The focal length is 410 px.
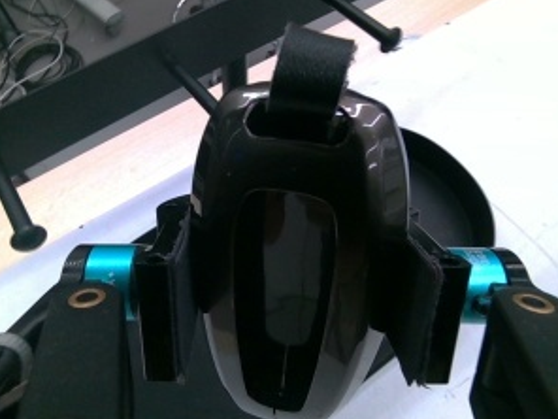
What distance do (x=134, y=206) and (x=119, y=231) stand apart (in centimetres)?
2.4

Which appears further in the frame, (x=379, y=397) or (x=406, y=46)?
(x=406, y=46)

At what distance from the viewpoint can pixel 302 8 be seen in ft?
0.526

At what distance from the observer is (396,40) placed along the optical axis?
0.139 metres

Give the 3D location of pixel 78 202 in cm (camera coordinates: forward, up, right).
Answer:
(33.4, 0.6, -17.1)

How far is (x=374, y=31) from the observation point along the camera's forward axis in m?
0.142

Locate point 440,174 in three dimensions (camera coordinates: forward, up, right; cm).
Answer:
(32.7, 2.7, 12.3)

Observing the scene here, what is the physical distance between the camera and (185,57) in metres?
0.143

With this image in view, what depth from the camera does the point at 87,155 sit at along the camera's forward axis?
36.2 centimetres

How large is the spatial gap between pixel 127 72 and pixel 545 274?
0.307 m

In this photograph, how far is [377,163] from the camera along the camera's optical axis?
77 mm

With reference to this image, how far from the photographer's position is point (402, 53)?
405 millimetres

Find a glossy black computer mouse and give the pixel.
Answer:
(287,265)

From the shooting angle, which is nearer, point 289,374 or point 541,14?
point 289,374

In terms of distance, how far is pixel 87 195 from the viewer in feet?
1.109

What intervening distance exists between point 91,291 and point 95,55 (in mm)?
1483

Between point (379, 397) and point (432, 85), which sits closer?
point (379, 397)

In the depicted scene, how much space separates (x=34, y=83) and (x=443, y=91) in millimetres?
1309
